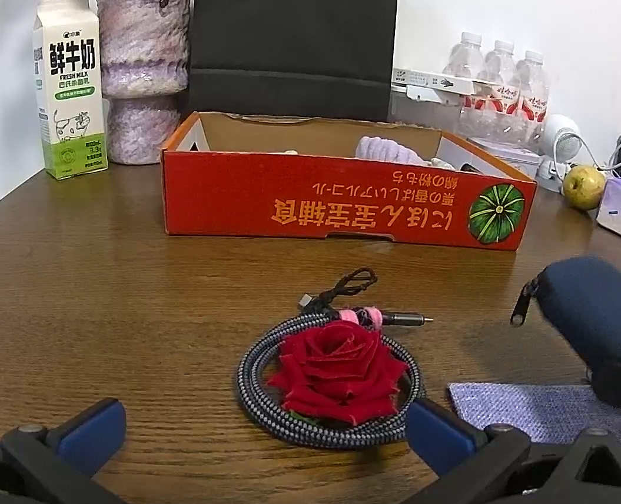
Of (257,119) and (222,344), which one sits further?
(257,119)

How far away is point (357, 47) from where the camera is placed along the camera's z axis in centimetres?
50.7

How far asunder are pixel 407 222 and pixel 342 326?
0.638 ft

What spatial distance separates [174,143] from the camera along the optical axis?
34.8 cm

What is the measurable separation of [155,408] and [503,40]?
733mm

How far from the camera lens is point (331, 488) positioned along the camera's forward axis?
0.503ft

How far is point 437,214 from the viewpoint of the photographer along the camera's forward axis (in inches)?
14.30

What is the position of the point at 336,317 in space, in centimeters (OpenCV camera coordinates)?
(1.4, 3.4, 22.9)

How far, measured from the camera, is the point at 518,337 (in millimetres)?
262

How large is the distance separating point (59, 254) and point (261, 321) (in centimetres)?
17.9

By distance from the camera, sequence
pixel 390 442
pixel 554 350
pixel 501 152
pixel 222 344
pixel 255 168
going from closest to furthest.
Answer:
pixel 390 442, pixel 222 344, pixel 554 350, pixel 255 168, pixel 501 152

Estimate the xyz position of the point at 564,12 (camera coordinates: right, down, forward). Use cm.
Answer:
(46.0, -43.5, 60.1)

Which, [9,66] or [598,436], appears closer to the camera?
[598,436]

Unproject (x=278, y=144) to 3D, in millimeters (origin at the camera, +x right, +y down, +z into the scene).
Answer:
(-39, -136, 542)

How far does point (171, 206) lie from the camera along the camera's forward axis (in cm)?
33.2

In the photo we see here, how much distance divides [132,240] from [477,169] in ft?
1.209

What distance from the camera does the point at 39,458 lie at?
0.227 ft

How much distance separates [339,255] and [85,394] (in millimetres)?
215

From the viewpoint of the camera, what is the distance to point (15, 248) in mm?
305

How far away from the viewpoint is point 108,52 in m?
0.460

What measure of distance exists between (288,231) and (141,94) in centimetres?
29.0

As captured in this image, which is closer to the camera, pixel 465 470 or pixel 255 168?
pixel 465 470

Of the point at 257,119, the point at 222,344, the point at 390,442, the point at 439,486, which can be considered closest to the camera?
the point at 439,486
